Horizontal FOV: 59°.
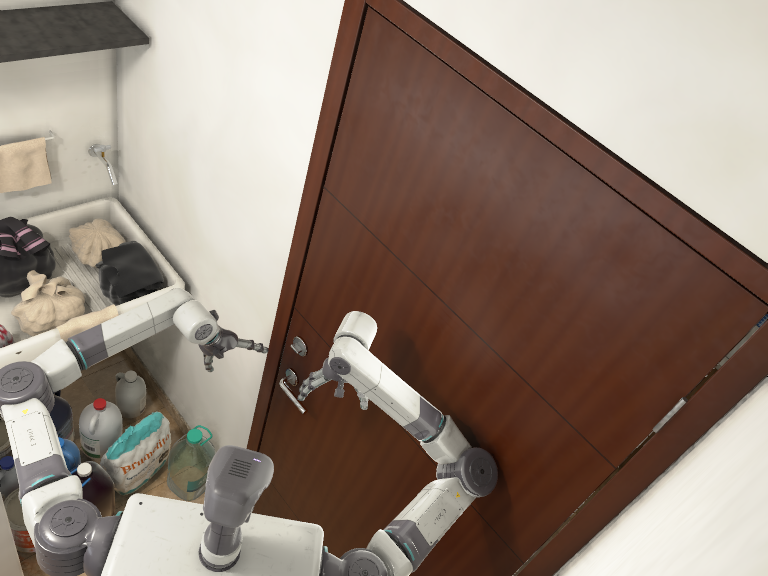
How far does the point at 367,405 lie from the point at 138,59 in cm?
127.3

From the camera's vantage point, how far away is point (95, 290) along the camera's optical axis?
7.619ft

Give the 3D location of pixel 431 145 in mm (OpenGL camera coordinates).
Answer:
(90, 270, -1282)

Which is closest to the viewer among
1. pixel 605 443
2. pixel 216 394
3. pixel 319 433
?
pixel 605 443

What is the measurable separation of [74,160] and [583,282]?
185.9cm

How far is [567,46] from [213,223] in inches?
51.66

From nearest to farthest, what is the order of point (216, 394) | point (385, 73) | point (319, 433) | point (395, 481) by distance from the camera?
point (385, 73)
point (395, 481)
point (319, 433)
point (216, 394)

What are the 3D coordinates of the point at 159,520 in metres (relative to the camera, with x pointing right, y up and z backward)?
(-0.381, -0.394, -1.149)

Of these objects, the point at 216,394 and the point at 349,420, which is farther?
the point at 216,394

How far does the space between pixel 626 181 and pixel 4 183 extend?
1926mm

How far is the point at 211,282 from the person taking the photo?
2199 mm

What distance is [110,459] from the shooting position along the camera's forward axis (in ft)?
8.000

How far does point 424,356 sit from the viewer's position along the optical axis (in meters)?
1.516

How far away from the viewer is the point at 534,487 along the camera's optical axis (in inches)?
55.01

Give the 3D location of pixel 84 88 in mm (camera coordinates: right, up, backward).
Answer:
(-949, 632, -2146)

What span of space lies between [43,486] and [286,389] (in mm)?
836

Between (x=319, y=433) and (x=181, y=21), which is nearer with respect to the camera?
(x=181, y=21)

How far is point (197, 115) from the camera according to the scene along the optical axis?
1.895 meters

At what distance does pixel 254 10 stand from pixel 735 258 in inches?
45.32

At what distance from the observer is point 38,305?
2109mm

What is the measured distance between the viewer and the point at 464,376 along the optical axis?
144.0 centimetres

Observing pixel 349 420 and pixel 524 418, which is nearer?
pixel 524 418

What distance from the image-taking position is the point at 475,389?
142.8 cm
